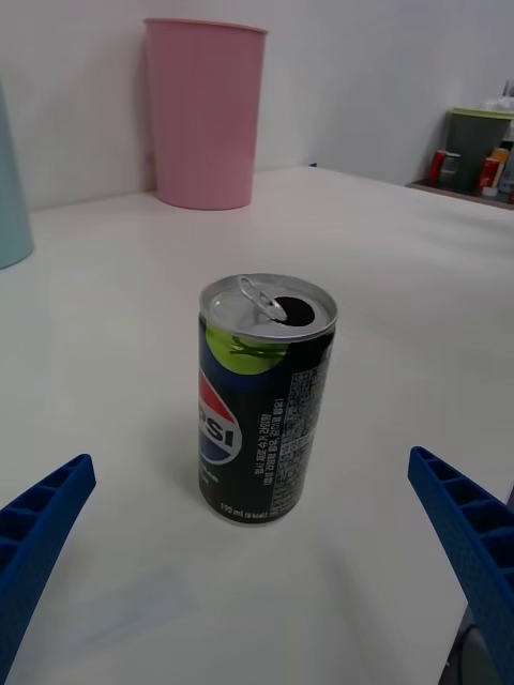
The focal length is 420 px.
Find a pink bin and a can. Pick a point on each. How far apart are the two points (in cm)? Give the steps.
Pink bin: at (203, 93), depth: about 53.8 cm
Can: at (265, 358), depth: about 14.3 cm
Offset in the image plane: about 33.5 cm
Depth offset = 53.8 - 14.3 = 39.5 cm
Distance = sqrt(offset in the image plane^2 + depth offset^2) = sqrt(33.5^2 + 39.5^2) = 51.8 cm
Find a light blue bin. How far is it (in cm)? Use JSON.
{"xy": [15, 229], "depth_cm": 41.2}
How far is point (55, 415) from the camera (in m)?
0.248
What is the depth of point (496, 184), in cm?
143.0
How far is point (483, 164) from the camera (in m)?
1.445
